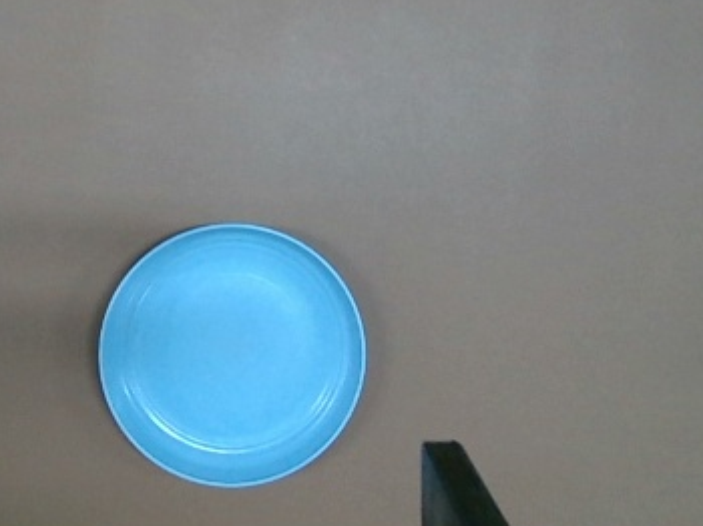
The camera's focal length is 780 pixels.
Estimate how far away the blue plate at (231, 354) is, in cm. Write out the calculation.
Physical size ~ 19.7 cm
Opposite edges: (99, 355), (366, 355)
Size in pixels = 366 - 99 = 267 px
Distance from the camera = focal length * physical size / size in pixels = 780 * 19.7 / 267 = 57.6 cm
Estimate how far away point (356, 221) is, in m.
0.594
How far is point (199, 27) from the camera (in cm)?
58.7
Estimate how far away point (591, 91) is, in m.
0.595
